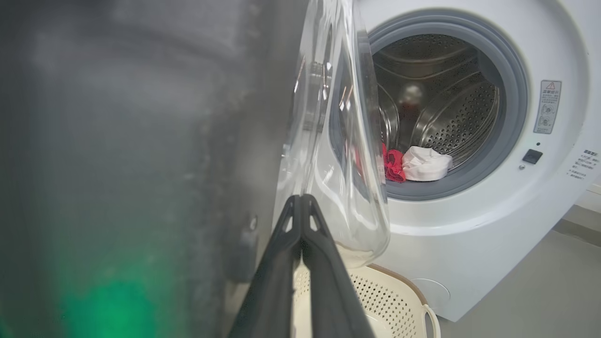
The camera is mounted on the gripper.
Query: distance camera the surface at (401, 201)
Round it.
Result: 19 inches.
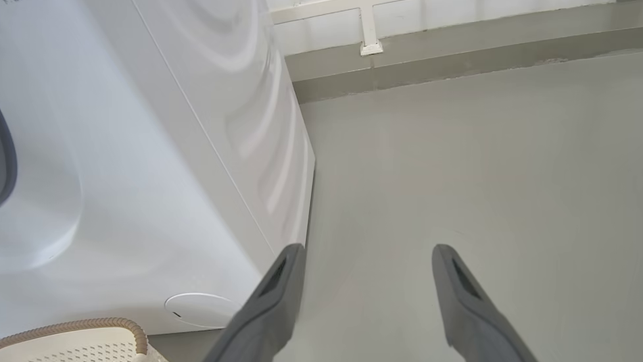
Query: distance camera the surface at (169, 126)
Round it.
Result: 10 inches.
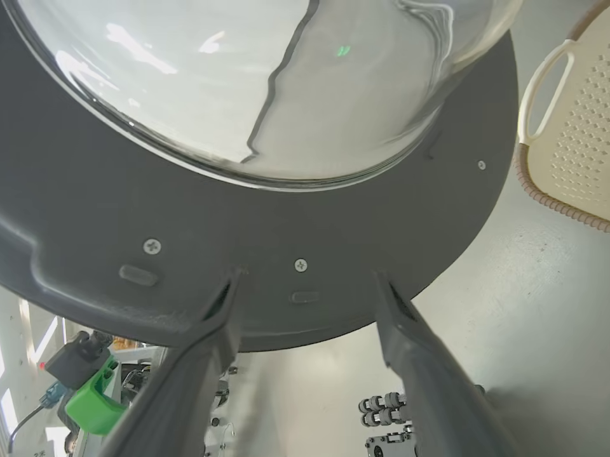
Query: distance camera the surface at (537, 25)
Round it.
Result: 21 inches.
